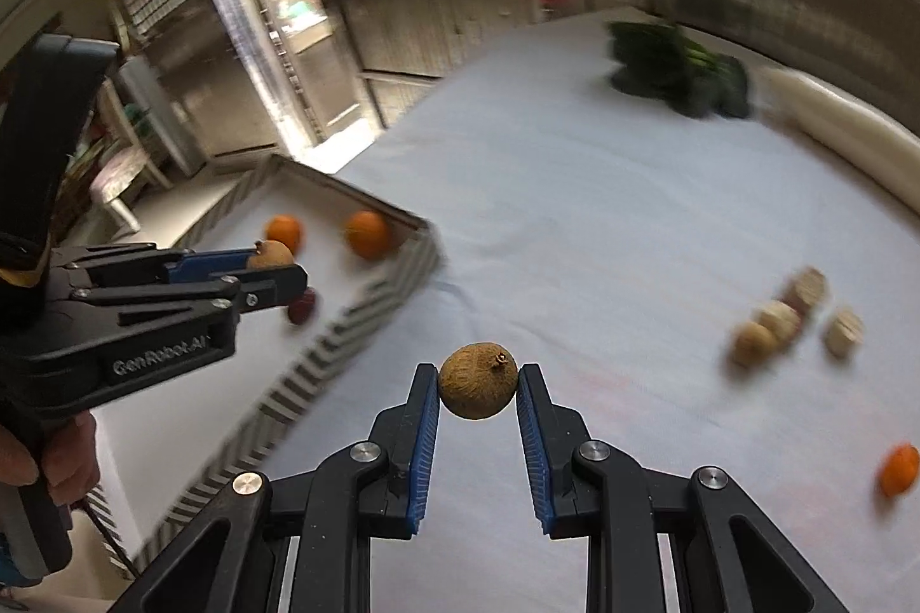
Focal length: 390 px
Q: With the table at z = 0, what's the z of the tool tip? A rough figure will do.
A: 7 centimetres
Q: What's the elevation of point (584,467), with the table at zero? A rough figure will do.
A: 11 centimetres
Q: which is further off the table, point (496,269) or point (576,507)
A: point (576,507)
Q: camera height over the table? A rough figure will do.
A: 20 centimetres
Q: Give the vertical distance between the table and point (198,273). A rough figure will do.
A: 10 centimetres
